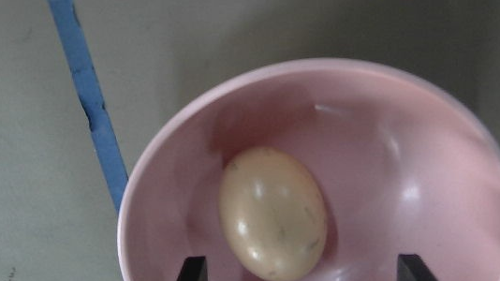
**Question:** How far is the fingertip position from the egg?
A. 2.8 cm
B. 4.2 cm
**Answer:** A

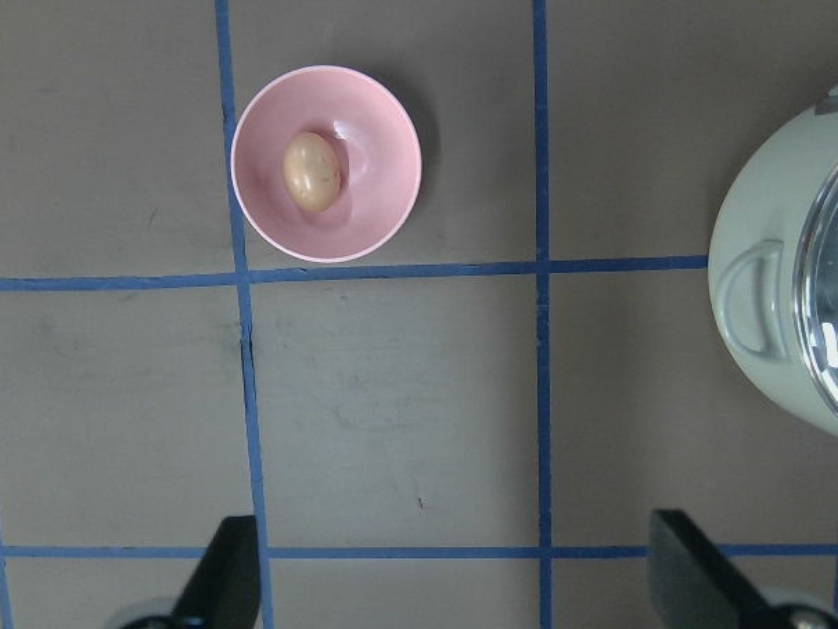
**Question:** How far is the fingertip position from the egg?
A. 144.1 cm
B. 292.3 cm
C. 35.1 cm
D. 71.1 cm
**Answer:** C

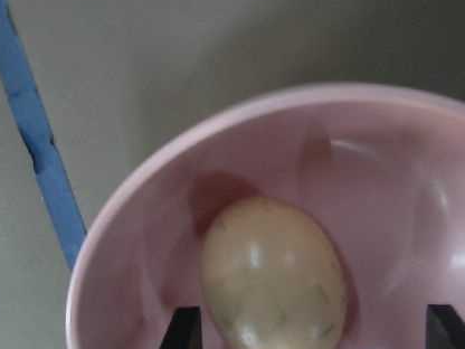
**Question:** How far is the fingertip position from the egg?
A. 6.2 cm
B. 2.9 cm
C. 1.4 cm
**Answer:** B

